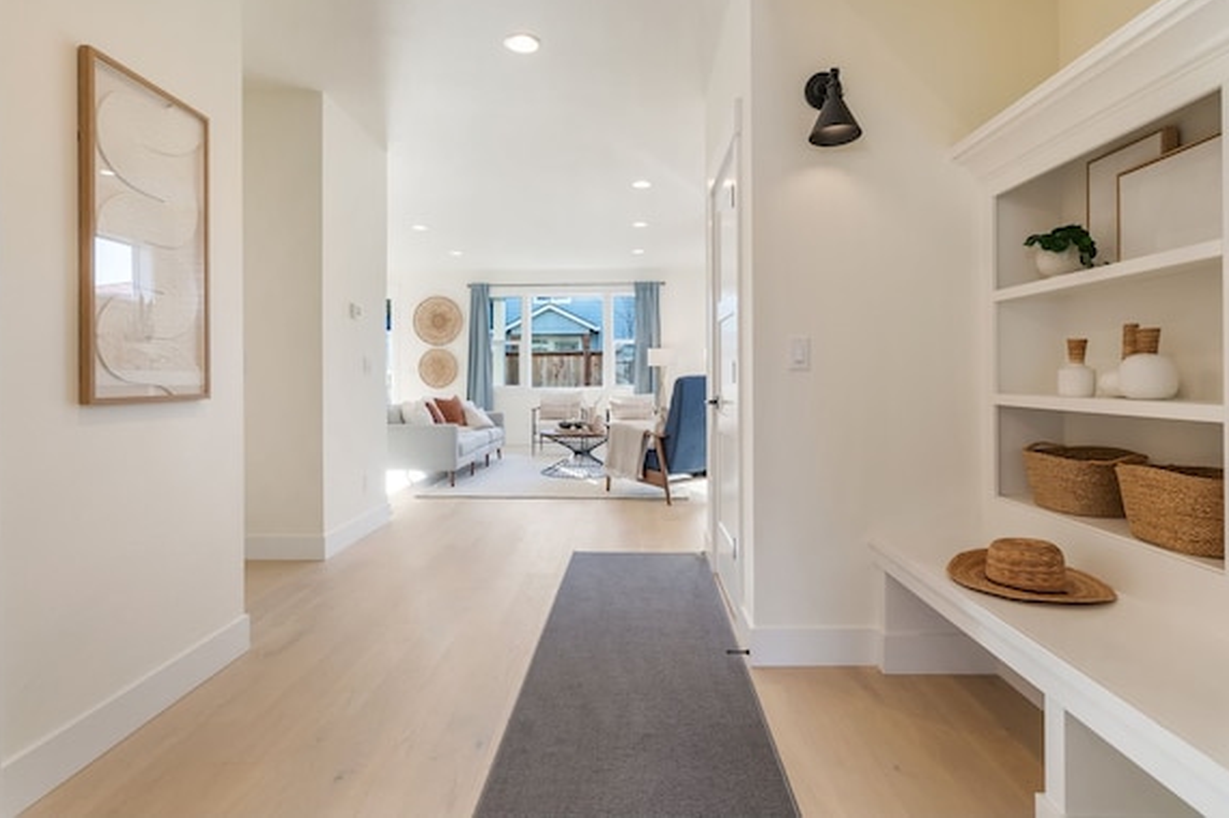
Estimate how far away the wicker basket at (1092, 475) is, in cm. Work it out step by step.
Edges: (1023, 450), (1146, 459)
Physical size ≈ 36.9 cm
Size in the image = sqrt((1146 - 1023)^2 + (459 - 450)^2) = 123 px
Focal length ≈ 630 px
Distance from the camera = focal length * physical size / size in the image = 630 * 36.9 / 123 = 189.0 cm
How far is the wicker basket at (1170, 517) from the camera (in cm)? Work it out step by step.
Edges: (1123, 509), (1225, 509)
Physical size ≈ 24.6 cm
Size in the image = 1225 - 1123 = 102 px
Distance from the camera = focal length * physical size / size in the image = 630 * 24.6 / 102 = 151.9 cm
